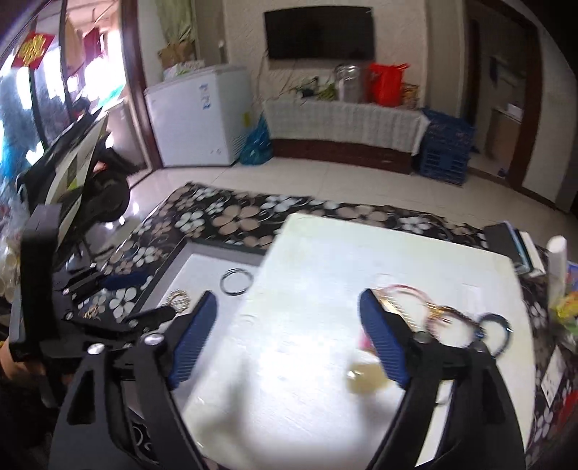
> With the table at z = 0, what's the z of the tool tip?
The tips are 15.3 cm up.
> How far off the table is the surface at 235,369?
It's 8.8 cm up.
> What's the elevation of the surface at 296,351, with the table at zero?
It's 8.9 cm up.
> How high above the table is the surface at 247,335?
It's 8.8 cm up.
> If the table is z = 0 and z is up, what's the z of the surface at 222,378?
Its height is 8.7 cm.
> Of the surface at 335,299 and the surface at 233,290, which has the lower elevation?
The surface at 233,290 is lower.
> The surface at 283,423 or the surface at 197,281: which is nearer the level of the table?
The surface at 197,281 is lower.
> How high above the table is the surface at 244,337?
Its height is 8.9 cm.
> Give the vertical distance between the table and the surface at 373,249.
Its height is 9.2 cm.
